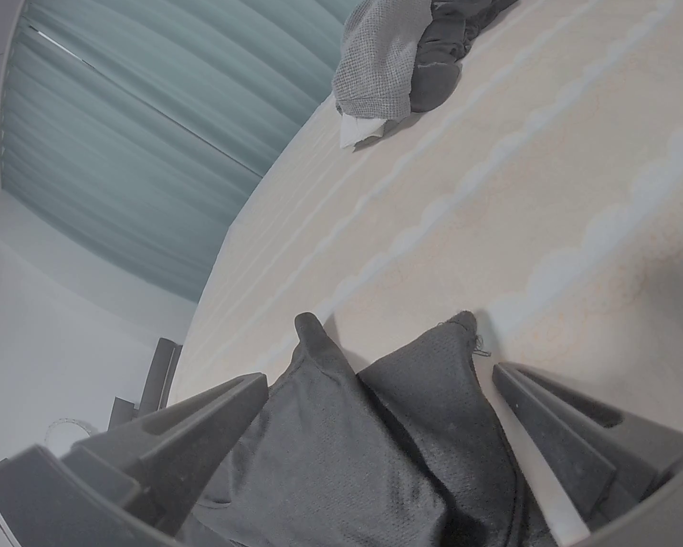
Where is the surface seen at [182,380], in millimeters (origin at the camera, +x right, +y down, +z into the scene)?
(-495, 333, 676)

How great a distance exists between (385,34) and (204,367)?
24.00 inches

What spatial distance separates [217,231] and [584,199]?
6.670ft

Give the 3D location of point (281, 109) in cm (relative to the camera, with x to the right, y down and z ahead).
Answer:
(-36.1, -90.7, 121.0)

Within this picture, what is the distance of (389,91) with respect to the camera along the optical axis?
0.597 feet

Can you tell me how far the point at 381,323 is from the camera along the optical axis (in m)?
0.14

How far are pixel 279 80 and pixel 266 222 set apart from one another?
1081 millimetres

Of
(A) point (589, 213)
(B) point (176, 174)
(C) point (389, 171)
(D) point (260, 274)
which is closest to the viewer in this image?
(A) point (589, 213)

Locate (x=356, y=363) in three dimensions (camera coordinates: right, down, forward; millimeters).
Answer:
(8, 53, 143)

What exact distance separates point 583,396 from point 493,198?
0.321 feet

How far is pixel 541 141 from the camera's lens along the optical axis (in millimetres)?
94

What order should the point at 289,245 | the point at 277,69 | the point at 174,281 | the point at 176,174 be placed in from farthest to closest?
the point at 174,281 > the point at 176,174 > the point at 277,69 > the point at 289,245

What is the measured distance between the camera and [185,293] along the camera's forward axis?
7.473 ft

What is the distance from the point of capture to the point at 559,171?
82mm

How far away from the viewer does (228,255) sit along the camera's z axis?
84.1 centimetres

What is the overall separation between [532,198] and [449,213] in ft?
0.16

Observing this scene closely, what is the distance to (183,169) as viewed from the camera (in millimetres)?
1419

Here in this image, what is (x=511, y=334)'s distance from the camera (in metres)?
0.08

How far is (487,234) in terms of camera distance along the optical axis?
0.11m

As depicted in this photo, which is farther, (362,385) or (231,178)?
(231,178)

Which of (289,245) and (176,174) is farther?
(176,174)

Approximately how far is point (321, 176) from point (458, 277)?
0.961ft

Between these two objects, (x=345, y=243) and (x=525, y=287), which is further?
(x=345, y=243)
